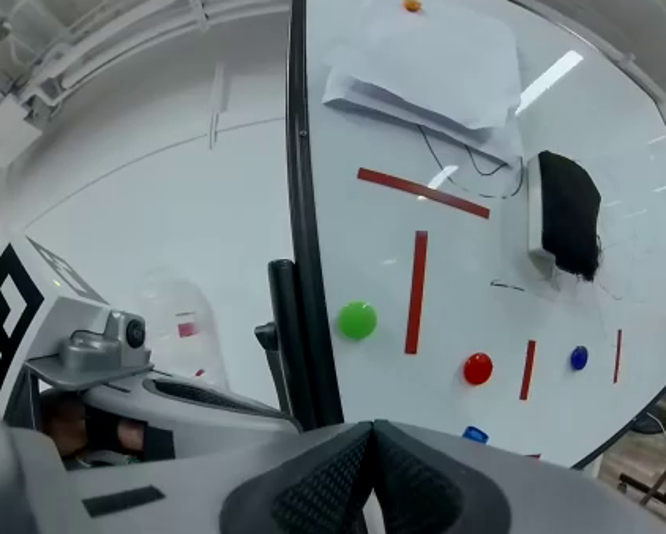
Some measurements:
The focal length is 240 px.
[request] What is the distance between the camera and point [501, 359], in meters?
[reply] 0.179
[request] What is the distance between the camera and point [194, 203], in meters?
[reply] 1.241
[request] What is the distance between the camera and point [557, 330], in meters?
[reply] 0.183
[request] What is the distance between the camera and point [396, 362], in meters?
[reply] 0.181
[request] What is the distance between the camera and point [389, 324], in meters?
[reply] 0.186
